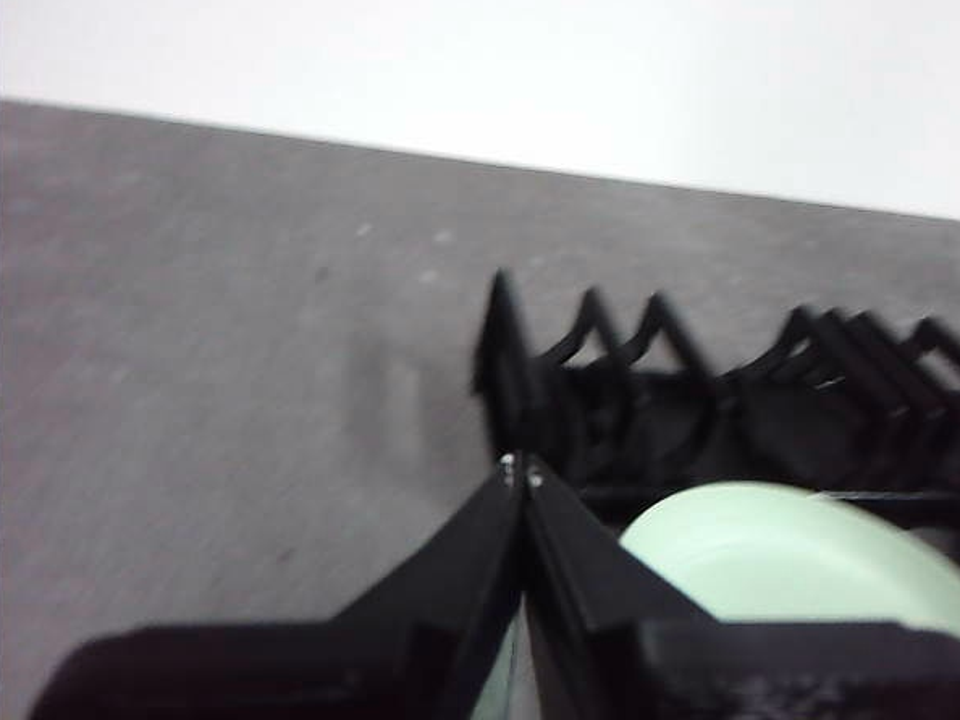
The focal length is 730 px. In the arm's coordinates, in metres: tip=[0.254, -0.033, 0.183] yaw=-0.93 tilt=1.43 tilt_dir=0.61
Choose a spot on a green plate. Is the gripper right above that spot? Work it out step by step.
Green plate: at (800, 565)
Going straight down, the gripper lands: below the picture
Error right in the picture ≈ 0.172 m
Error up in the picture ≈ 0.162 m
Picture right, in the arm's axes = (cos(yaw), sin(yaw)) = (cos(-0.93), sin(-0.93)) = (0.598, -0.802)
Picture up, in the arm's axes = (-sin(yaw), cos(yaw)) = (0.802, 0.598)
Move = error right · picture right + error up · picture up = 0.172 · (0.598, -0.802) + 0.162 · (0.802, 0.598) = (0.233, -0.041) m
Target = tip + move = (0.254, -0.033) + (0.233, -0.041) = (0.487, -0.074) m
Distance to move = √(0.233² + (-0.041)²) = 0.237 m
Lined up (within 0.02 m)? 0.237 ≥ 0.02, so no
